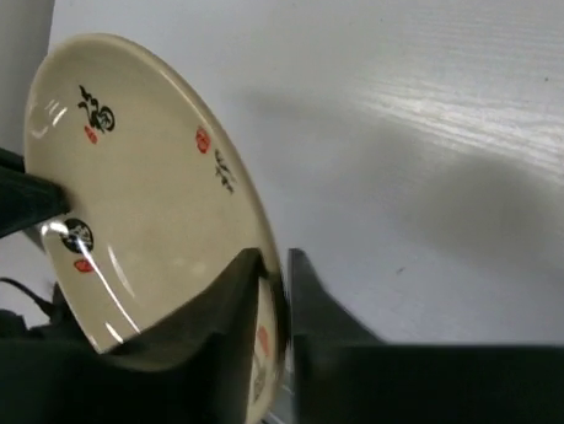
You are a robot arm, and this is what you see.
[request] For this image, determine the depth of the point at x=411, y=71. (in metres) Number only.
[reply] 0.296
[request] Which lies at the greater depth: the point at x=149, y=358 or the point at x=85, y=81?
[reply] point at x=85, y=81
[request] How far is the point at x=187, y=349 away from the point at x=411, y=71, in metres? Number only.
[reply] 0.265
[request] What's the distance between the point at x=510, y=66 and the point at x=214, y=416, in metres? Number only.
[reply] 0.253
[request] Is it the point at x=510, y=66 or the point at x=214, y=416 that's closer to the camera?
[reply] point at x=214, y=416
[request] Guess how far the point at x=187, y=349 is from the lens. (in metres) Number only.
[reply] 0.074
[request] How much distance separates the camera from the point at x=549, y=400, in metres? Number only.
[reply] 0.031
